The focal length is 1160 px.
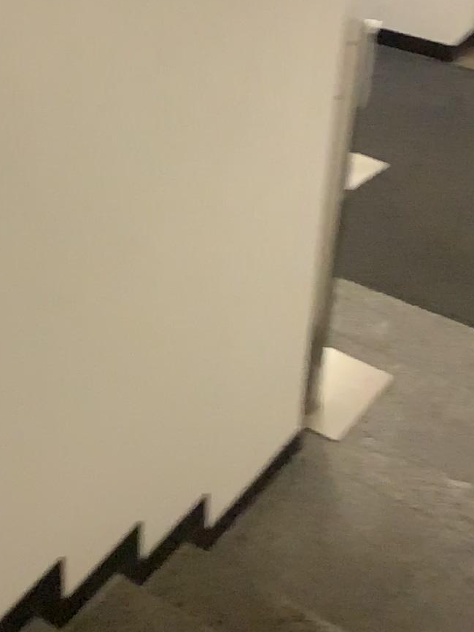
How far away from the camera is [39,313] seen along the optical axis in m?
2.15

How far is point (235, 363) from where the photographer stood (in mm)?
3042

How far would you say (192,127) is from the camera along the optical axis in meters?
2.36

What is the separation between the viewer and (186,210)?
2.48 metres

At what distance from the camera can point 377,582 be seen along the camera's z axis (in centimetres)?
328

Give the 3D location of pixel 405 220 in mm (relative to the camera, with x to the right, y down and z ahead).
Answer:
(687, -392, 4790)

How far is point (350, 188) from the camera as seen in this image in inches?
197

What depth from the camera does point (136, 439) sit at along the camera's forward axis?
2727mm

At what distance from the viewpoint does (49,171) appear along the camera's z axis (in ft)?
6.54

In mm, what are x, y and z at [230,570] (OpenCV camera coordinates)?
(-21, 688, 3181)

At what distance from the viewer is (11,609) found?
239 cm

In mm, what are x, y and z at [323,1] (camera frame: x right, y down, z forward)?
(190, -693, 2544)
